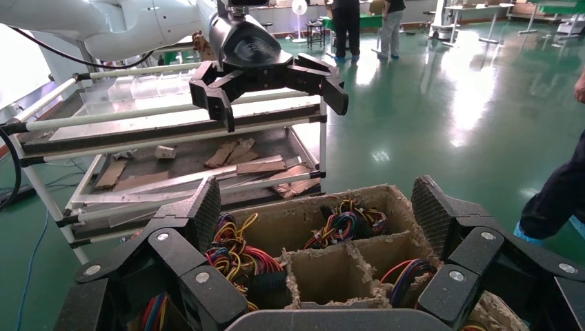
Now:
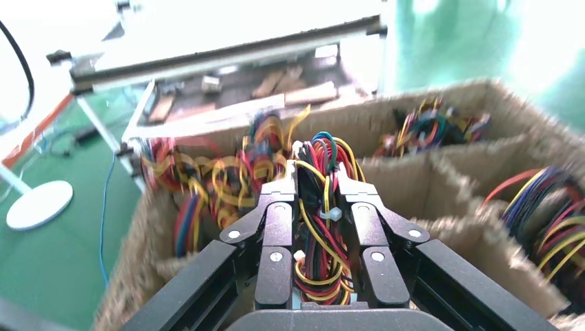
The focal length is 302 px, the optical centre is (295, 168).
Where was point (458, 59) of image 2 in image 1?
[390, 134]
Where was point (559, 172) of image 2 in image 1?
[422, 262]
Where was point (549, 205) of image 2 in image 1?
[418, 285]
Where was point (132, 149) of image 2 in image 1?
[76, 218]
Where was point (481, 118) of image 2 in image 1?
[382, 216]
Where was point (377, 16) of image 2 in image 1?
[318, 106]
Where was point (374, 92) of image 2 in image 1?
[317, 165]
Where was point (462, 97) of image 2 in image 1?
[371, 197]
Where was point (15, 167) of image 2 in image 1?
out of view
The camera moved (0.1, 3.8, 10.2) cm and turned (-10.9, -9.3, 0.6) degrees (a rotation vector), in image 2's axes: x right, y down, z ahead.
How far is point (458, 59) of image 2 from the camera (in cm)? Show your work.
Match in image 1: (390, 134)
Lens distortion: small
Corrected for the turn = (390, 134) rotated by (10.9, 9.3, -0.6) degrees = (452, 68)
Parallax in y = 68 − 59 = 9 px, too small to triangulate
Depth ≈ 232.5 cm
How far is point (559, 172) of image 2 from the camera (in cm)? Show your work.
Match in image 1: (422, 262)
Lens distortion: small
Corrected for the turn = (422, 262) rotated by (10.9, 9.3, -0.6) degrees = (478, 205)
Parallax in x = 478 − 559 = -81 px
Pixels from centre = 478 − 295 = 183 px
Depth = (focal length × move right − pixels from centre × move ahead) ÷ parallax = (302 × 0.1 − 183 × 10.2) ÷ (-81) = (30.2 − 1866.6) ÷ (-81) = -1836.4 ÷ (-81) = 22.7 cm
